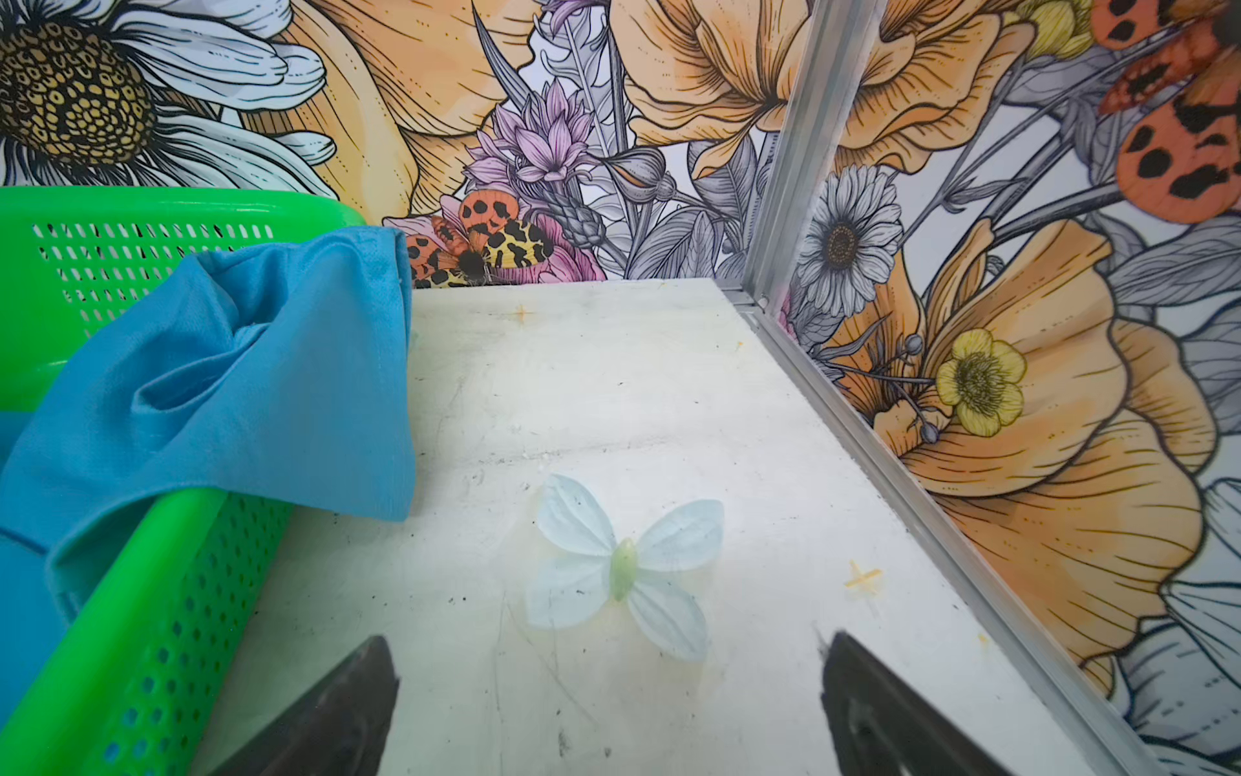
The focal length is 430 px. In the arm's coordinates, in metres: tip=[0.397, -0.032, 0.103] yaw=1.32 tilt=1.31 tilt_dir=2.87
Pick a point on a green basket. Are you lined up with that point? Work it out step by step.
Green basket: pixel (114, 709)
Spot straight below the gripper: (589, 769)
Offset right in the picture ≈ -0.101 m
Offset up in the picture ≈ -0.007 m (measured parallel to the ground, though from here the point appears above the landing spot)
Picture right, in the arm's axes = (cos(yaw), sin(yaw)) = (cos(1.32), sin(1.32)) = (0.248, 0.969)
Picture up, in the arm's axes = (-sin(yaw), cos(yaw)) = (-0.969, 0.248)
Move = offset right × picture right + offset up × picture up = -0.101 × (0.248, 0.969) + (-0.007) × (-0.969, 0.248) = (-0.018, -0.100) m
Target = tip + move = (0.397, -0.032) + (-0.018, -0.100) = (0.379, -0.132) m
Length of the move = √((-0.018)² + (-0.100)²) = 0.102 m
Lined up (within 0.02 m)? 0.102 ≥ 0.02, so no
